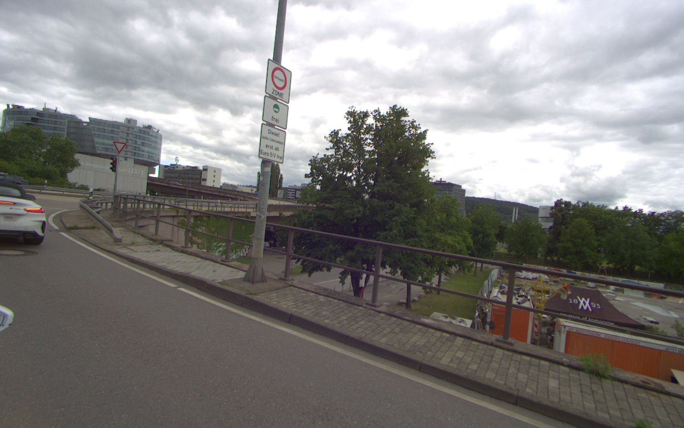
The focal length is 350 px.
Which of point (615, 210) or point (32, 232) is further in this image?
point (615, 210)

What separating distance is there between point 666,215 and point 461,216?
71.9m

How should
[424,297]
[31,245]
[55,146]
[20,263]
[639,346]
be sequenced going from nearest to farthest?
[20,263] → [31,245] → [639,346] → [424,297] → [55,146]

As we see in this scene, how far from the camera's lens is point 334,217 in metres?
23.3

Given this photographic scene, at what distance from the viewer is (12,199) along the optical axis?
7.10 metres

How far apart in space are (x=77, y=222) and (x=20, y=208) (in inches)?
254

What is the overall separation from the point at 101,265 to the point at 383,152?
551 inches

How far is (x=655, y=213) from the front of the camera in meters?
76.8

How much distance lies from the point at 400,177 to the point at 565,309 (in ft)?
44.8

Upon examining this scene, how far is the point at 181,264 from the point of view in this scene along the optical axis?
7750 millimetres

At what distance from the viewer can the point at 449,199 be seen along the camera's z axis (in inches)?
1350

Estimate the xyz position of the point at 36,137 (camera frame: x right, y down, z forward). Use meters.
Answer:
(-67.50, -18.26, 77.22)

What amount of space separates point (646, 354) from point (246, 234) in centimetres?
4027

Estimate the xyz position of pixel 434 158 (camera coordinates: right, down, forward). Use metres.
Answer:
(5.42, -3.74, 20.92)

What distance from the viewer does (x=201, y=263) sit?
26.1 ft

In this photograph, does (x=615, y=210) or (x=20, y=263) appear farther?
(x=615, y=210)

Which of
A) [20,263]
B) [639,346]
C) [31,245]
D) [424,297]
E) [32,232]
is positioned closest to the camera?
[20,263]

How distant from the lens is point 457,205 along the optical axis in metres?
35.1

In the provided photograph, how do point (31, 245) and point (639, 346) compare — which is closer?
point (31, 245)

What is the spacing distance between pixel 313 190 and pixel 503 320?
1368 cm

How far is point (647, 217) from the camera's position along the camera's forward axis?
249 ft

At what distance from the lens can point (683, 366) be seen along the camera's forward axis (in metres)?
13.6

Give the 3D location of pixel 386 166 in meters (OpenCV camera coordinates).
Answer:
(2.59, -3.31, 21.30)
